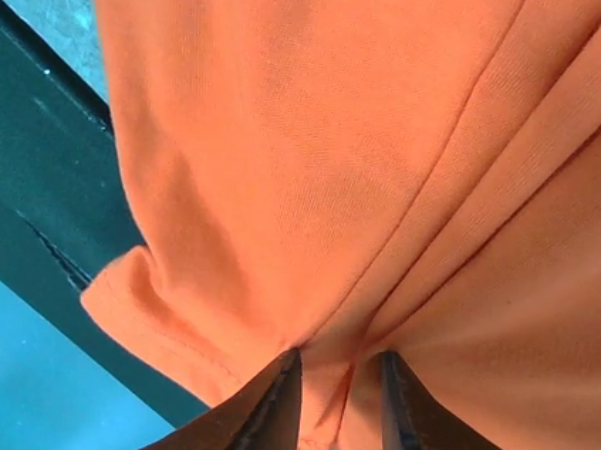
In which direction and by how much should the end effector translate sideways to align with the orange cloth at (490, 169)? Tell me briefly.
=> That's 0.032 meters right.
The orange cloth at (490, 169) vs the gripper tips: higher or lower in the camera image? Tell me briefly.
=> In the camera image, the orange cloth at (490, 169) appears higher than the gripper tips.
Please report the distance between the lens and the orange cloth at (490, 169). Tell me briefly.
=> About 0.112 meters.
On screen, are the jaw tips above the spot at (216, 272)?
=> No.
